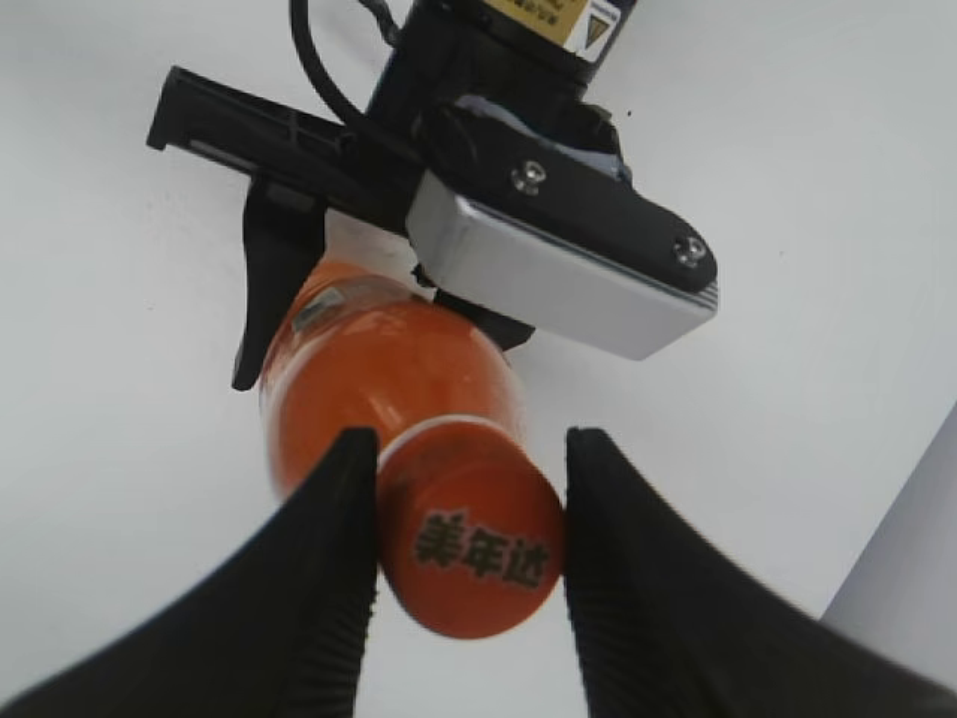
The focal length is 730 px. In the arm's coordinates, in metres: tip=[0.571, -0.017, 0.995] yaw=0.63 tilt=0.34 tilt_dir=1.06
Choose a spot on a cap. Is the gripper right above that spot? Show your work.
Cap: pixel (471, 552)
Spot straight below the gripper: (475, 485)
Offset right in the image ≈ -0.003 m
Offset up in the image ≈ -0.008 m
Image right, in the arm's axes = (cos(yaw), sin(yaw)) = (cos(0.63), sin(0.63)) = (0.808, 0.589)
Image up, in the arm's axes = (-sin(yaw), cos(yaw)) = (-0.589, 0.808)
Move = offset right × image right + offset up × image up = -0.003 × (0.808, 0.589) + (-0.008) × (-0.589, 0.808) = (0.002, -0.008) m
Goal = tip + move = (0.571, -0.017) + (0.002, -0.008) = (0.573, -0.025) m
Length of the move = √(0.002² + (-0.008)²) = 0.008 m
Lined up (within 0.02 m)? 0.008 < 0.02, so yes
